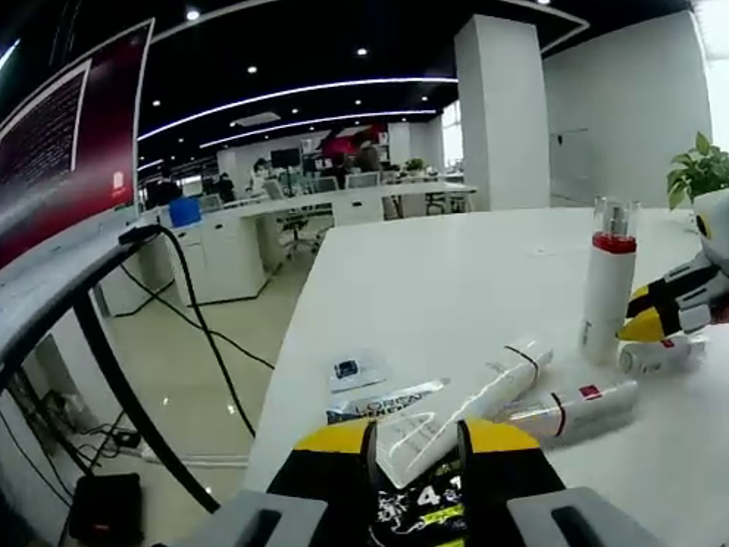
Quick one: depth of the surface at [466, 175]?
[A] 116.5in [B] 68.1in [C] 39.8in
[A]

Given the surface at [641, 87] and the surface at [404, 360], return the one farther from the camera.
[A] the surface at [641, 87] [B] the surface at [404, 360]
[A]

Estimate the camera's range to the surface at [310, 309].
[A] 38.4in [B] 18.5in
[B]

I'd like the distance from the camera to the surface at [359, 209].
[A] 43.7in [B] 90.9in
[B]

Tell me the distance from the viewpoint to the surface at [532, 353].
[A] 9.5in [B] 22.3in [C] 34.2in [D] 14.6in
[A]

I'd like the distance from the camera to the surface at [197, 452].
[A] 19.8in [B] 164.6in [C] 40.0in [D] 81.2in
[C]

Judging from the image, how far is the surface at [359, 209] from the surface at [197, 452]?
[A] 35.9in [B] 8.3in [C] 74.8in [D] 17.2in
[C]

